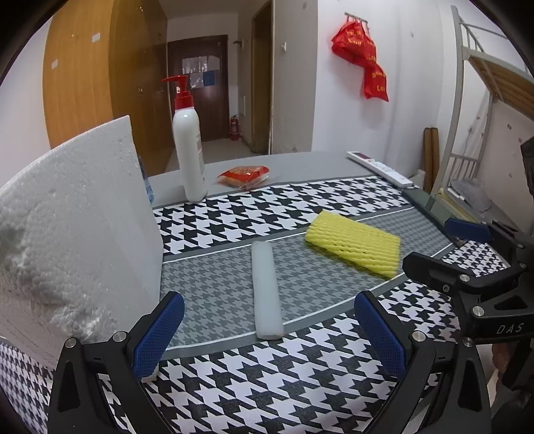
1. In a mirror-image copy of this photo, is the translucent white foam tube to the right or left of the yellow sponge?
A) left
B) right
B
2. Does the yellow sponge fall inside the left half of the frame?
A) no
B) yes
A
